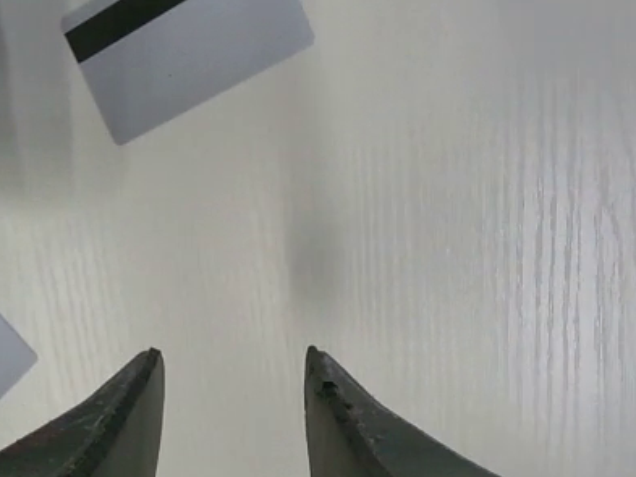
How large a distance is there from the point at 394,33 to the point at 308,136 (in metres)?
0.04

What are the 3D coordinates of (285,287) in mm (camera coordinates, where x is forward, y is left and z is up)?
(241, 13, -19)

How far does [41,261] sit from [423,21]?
17.3 centimetres

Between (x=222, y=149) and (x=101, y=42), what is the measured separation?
0.06m

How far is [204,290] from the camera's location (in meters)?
0.25

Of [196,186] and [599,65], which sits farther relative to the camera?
[196,186]

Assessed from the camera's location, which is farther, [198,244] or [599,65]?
[198,244]

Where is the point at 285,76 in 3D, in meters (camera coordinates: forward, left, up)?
(0.232, 0.012, 0.058)

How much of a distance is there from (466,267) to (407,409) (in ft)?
0.19

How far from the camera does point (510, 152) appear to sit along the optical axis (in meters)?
0.23

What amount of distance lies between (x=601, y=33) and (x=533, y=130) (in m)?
0.04

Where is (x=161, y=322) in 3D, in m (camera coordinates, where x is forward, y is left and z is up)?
(0.250, 0.063, -0.034)

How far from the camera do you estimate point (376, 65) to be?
0.747 feet

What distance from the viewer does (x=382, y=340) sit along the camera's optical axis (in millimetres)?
240

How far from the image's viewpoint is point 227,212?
0.24 m

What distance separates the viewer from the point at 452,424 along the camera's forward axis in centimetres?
24.0

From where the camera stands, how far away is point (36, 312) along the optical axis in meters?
0.26

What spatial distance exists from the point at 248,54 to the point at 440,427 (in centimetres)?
15.6

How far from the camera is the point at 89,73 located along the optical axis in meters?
0.24

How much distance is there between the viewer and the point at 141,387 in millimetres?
111
